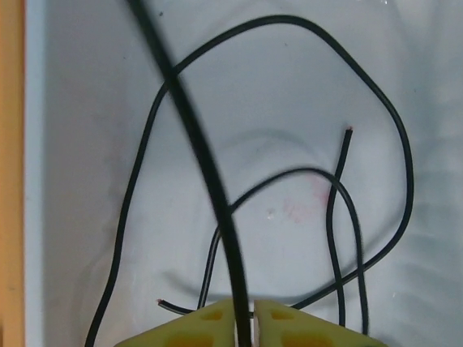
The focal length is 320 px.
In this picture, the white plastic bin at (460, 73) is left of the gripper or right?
Right
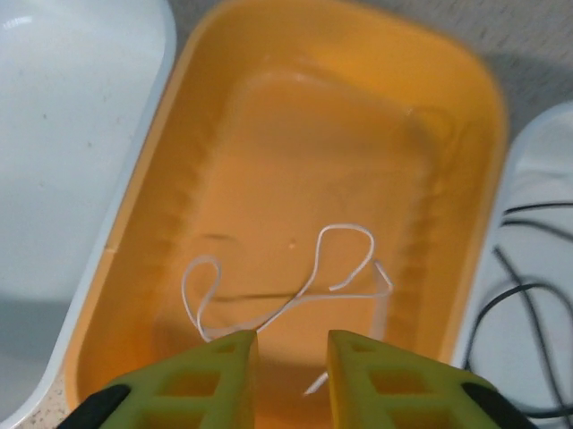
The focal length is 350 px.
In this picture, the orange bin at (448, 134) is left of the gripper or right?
Right
